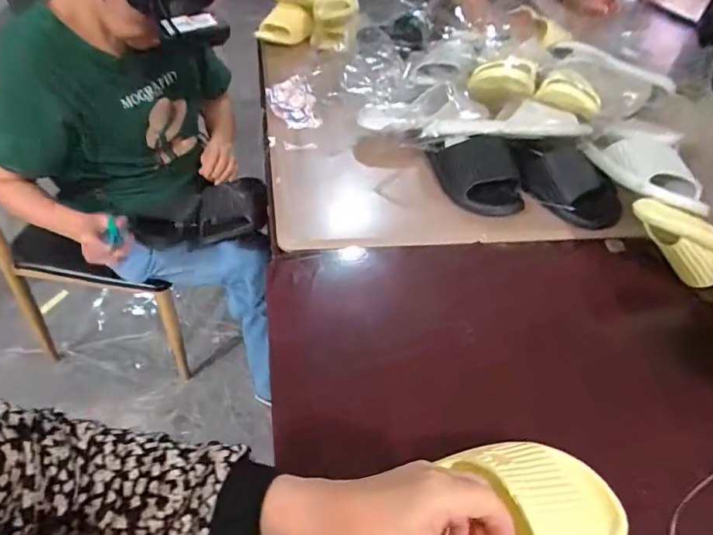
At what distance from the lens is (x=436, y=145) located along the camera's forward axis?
2.588ft

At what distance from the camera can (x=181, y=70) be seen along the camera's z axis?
85.1 cm

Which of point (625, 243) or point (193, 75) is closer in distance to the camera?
point (625, 243)

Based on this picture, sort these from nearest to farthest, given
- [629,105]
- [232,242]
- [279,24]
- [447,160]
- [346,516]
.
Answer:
1. [346,516]
2. [447,160]
3. [232,242]
4. [629,105]
5. [279,24]

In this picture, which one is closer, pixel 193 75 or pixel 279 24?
pixel 193 75

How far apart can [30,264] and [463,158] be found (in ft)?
3.252

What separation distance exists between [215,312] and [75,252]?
0.579 m

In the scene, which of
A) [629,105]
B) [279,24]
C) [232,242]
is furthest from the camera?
[279,24]

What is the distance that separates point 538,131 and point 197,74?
622 mm

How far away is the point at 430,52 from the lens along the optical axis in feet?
3.253

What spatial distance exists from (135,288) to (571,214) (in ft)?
2.949

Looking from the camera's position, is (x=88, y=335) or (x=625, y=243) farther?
(x=88, y=335)

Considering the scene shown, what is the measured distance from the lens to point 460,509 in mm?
293

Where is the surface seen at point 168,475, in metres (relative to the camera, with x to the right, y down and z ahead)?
(-0.129, 0.142, 0.307)

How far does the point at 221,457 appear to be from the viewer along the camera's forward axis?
31.3 centimetres

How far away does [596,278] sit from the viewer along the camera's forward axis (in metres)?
0.728

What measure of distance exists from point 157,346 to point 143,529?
1176 mm

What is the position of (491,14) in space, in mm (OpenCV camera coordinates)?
(391, -741, 1394)

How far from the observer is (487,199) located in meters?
0.769

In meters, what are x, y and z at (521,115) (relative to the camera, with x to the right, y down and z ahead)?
(0.259, -0.240, 0.757)

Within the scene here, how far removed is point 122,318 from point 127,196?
0.639 metres

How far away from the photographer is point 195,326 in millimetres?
1449

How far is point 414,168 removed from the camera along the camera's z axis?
0.823m
